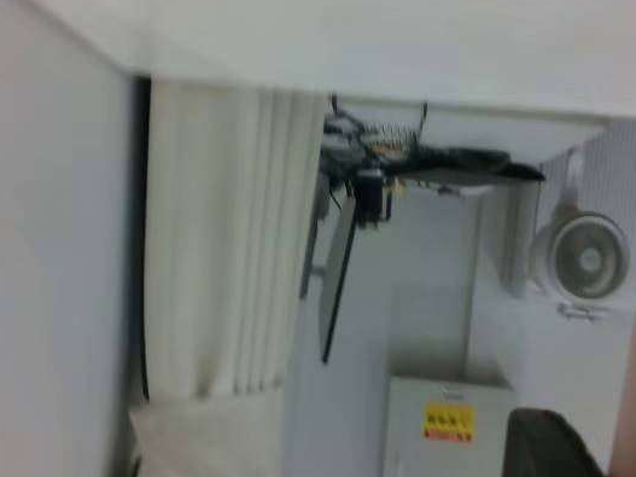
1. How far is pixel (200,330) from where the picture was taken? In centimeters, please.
76.4
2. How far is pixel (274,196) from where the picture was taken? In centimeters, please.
79.4
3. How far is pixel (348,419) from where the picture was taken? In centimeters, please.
321.7
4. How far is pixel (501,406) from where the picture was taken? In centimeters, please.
312.8
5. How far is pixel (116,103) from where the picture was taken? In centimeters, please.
70.7
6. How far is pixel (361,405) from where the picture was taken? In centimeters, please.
320.9
